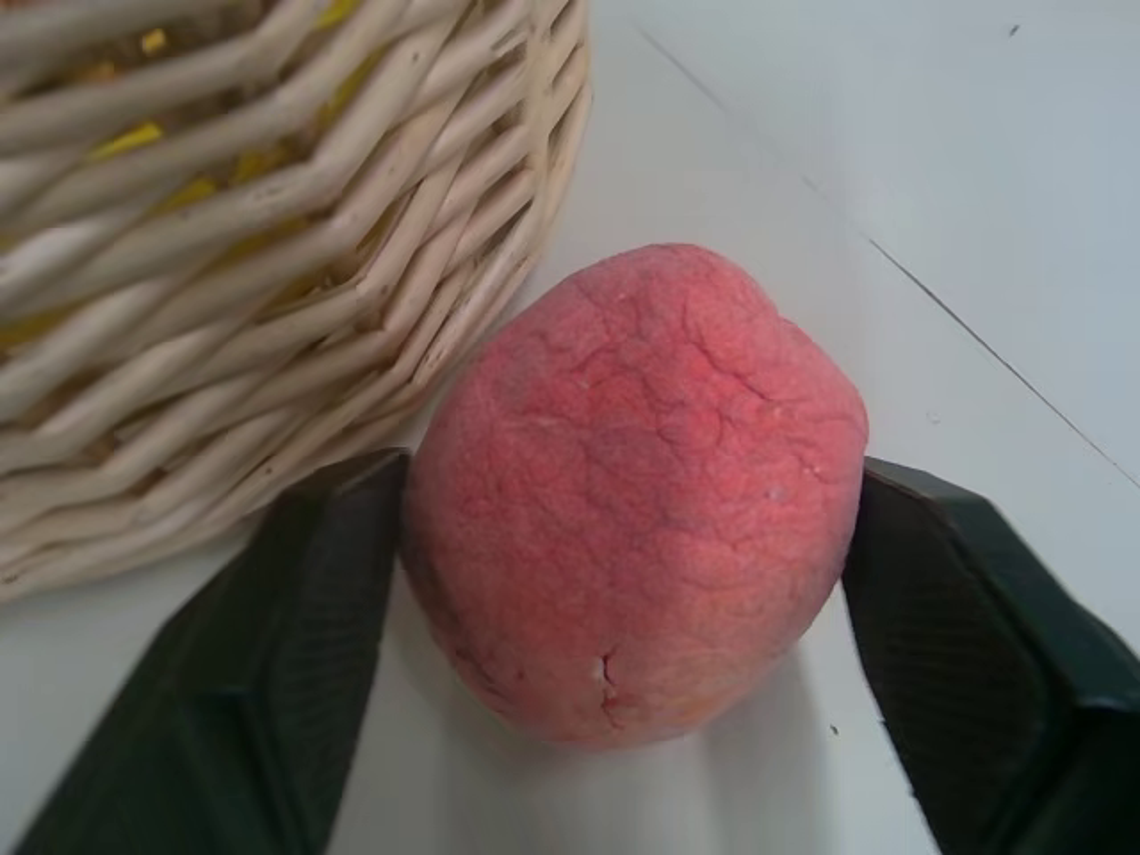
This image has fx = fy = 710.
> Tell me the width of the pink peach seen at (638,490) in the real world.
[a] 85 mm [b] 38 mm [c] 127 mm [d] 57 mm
d
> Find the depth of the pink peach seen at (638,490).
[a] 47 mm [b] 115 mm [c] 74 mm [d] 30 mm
c
